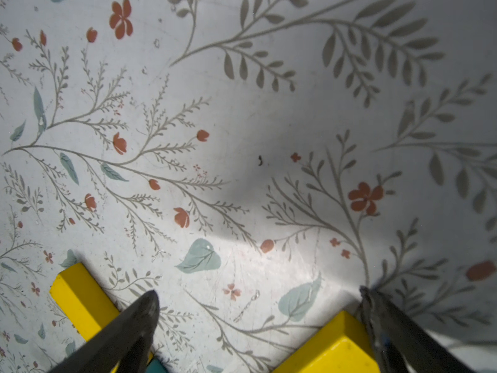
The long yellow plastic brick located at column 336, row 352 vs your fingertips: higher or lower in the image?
Lower.
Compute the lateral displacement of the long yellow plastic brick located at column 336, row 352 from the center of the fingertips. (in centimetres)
Right: 3.1 cm.
